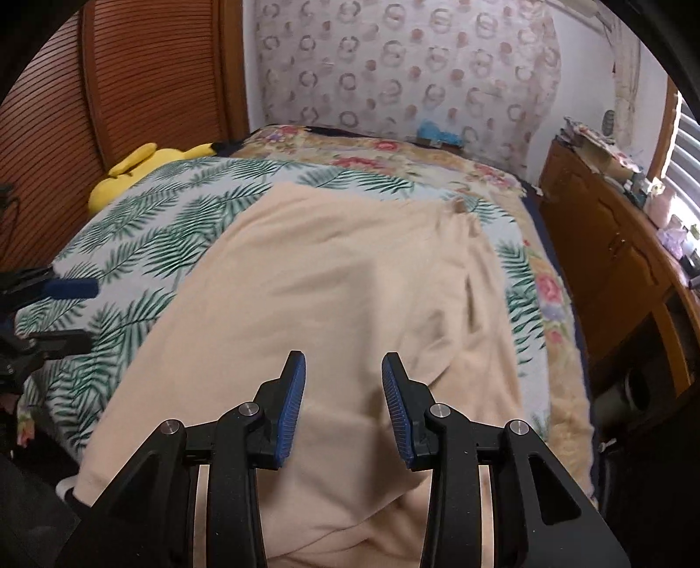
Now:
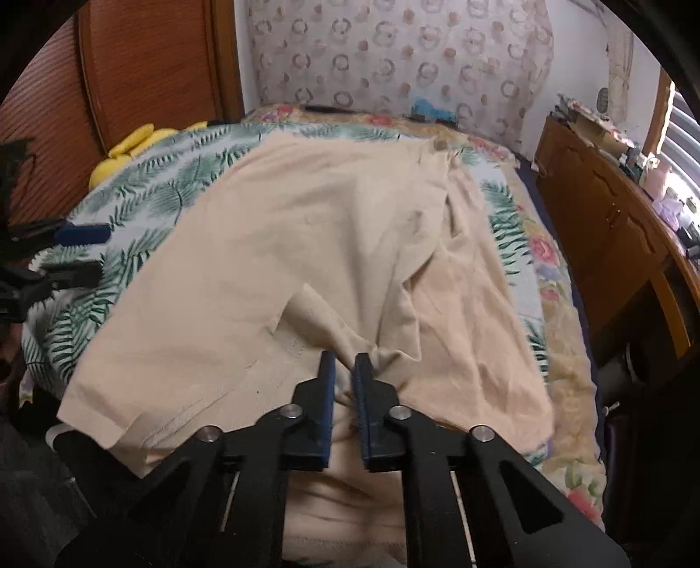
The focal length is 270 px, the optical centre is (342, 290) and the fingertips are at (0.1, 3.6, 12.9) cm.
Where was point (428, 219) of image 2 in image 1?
[449, 320]
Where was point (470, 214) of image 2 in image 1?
[489, 301]
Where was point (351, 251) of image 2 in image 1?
[365, 358]
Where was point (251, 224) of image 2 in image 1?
[257, 307]
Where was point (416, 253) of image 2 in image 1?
[434, 365]
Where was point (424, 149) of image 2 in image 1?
[441, 212]
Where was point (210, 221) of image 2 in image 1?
[212, 295]
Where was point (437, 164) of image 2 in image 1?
[456, 233]
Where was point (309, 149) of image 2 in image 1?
[318, 209]
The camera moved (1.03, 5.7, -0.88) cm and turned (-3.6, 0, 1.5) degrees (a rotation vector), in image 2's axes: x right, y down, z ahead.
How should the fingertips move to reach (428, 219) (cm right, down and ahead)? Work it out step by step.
Match in image 1: (449, 320)
Lens distortion: small
With the camera's turn undone = (449, 320) rotated by (3.6, 0, -1.5) degrees = (449, 300)
Shift in y = 300 - 219 = 81 px
Pixels from centre = 300 - 290 = 10 px
Depth = (focal length * move down - pixels from centre * move ahead) / shift = (270 * 5.7 - 10 * (-0.88)) / 81 = (1539 - (-8.8)) / 81 = 1547.8 / 81 = 19.1 cm
Right of the camera: about 6.5 cm
Down from the camera: about -5.3 cm
From the fingertips = (right, down, depth) - fingertips = (6.5, -5.3, 19.1) - (0.1, 3.6, 12.9) = (6.4, -8.9, 6.2) cm
Would closing now pinch that exact spot? no
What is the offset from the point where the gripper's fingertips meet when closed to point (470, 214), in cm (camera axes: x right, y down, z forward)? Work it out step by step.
Match in image 1: (489, 301)
Lens distortion: too large to triangulate
Depth by eye: about 20.0 cm
Right of the camera: about 10.6 cm
Down from the camera: about -6.3 cm
From the fingertips = (right, down, depth) - fingertips = (10.6, -6.3, 20.0) - (0.1, 3.6, 12.9) = (10.5, -9.9, 7.1) cm
Would closing now pinch that exact spot? no
